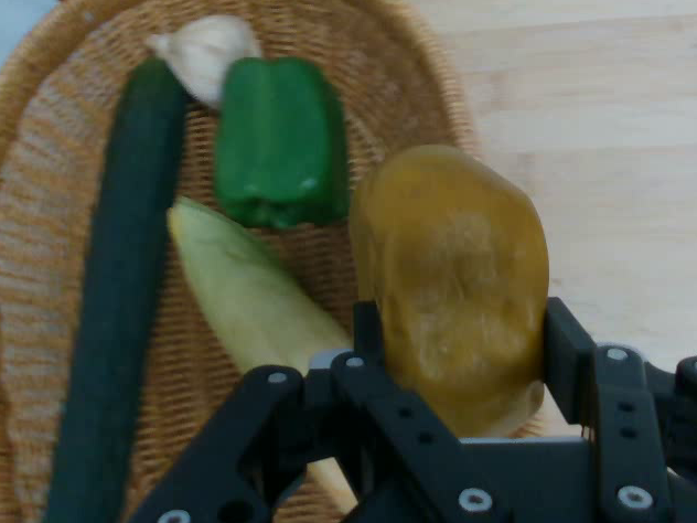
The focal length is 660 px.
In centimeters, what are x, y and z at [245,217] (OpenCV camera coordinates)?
(-4.9, -2.1, 31.8)

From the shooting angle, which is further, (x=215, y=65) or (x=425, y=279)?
(x=215, y=65)

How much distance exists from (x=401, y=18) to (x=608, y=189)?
5.20 inches

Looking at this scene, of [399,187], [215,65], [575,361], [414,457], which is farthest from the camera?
[215,65]

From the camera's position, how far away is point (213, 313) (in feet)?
1.025

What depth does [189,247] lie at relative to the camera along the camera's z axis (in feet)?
1.063

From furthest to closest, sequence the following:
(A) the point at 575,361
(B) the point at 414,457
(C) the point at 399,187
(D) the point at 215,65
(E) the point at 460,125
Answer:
(D) the point at 215,65
(E) the point at 460,125
(C) the point at 399,187
(A) the point at 575,361
(B) the point at 414,457

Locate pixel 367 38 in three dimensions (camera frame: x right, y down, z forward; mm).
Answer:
(10, -115, 343)

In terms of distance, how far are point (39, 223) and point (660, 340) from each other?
0.320m

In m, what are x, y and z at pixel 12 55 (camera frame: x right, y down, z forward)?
(-0.163, -0.100, 0.326)

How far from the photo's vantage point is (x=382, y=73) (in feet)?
1.141

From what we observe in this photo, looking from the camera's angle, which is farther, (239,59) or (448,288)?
(239,59)

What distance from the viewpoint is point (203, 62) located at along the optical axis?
1.104 ft

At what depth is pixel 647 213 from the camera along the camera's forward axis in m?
0.328

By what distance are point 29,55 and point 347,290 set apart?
19.6cm

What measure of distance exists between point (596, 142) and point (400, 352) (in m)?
0.223

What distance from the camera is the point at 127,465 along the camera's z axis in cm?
33.5

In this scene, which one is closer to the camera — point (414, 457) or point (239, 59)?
point (414, 457)

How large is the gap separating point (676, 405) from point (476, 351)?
0.146 ft

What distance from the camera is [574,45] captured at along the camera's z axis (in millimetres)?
352

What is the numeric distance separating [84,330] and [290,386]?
22.0cm

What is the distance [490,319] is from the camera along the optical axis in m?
0.167

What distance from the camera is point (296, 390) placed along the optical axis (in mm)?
136
